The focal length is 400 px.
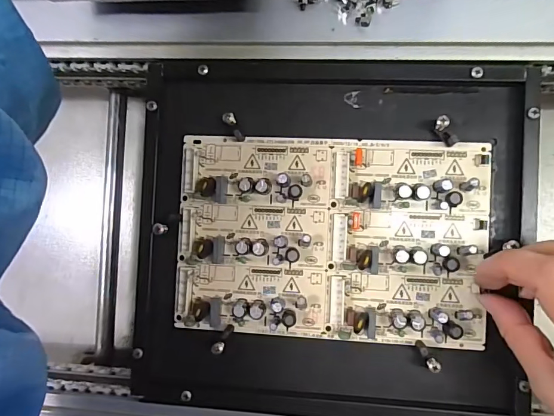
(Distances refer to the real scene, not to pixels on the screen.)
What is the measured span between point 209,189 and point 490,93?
19.9 cm

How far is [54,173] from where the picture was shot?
15.62 inches

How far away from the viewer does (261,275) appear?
0.281 metres

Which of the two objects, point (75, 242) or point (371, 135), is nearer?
point (371, 135)

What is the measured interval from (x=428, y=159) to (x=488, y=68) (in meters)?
0.067

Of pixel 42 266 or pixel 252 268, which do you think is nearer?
pixel 252 268

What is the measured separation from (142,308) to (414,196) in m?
0.202

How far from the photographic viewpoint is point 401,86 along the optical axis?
270 millimetres

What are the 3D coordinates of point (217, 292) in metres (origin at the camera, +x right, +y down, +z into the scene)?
(-0.042, 0.060, 0.284)

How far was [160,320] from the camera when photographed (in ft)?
0.931

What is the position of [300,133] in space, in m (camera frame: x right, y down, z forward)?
(0.017, -0.052, 0.280)

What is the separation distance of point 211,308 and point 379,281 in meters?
0.115

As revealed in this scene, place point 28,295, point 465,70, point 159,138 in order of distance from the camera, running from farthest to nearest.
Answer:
point 28,295
point 159,138
point 465,70

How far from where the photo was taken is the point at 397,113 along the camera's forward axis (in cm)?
27.1

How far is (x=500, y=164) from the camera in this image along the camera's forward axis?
262mm

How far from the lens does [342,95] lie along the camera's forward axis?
0.901 ft

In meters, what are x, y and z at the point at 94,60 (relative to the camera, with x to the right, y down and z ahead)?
(-0.134, -0.108, 0.299)

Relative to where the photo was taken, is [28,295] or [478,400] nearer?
[478,400]

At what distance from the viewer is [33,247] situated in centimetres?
40.5

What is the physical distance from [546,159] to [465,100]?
0.499 feet

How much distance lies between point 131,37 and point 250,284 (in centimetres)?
19.6

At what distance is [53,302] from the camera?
16.30 inches

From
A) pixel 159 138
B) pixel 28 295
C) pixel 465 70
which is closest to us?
pixel 465 70
